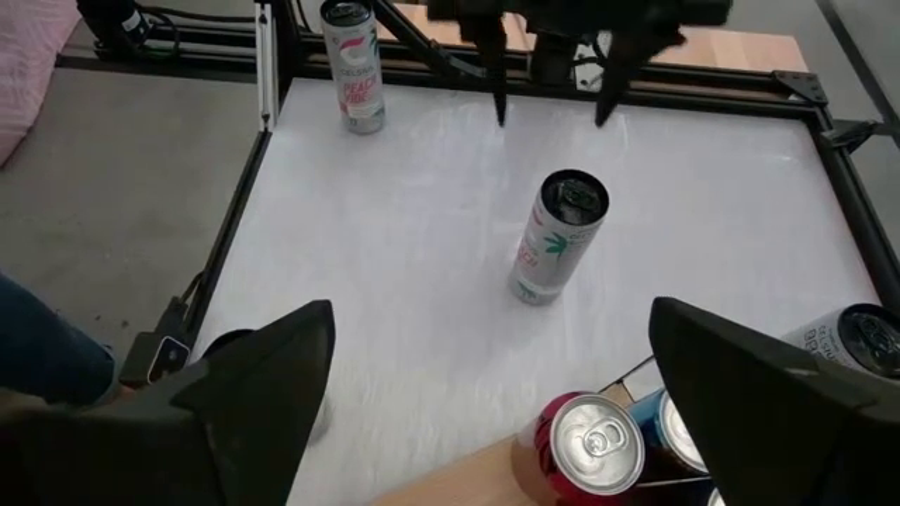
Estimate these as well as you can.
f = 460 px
> If only the right half of the picture were blacked out, would the blue can at x=672, y=463 be mostly blacked out too?
[A] yes
[B] no
A
> The arm must reach the blue can at x=672, y=463, starting from the black-topped can at x=851, y=336; which direction across the image is that, left or right?
[A] left
[B] right
A
> If a sideways scanning beam hits the black-topped can at x=851, y=336 after the red can at x=580, y=444, is it travelling toward the left or right?
[A] right
[B] left
A
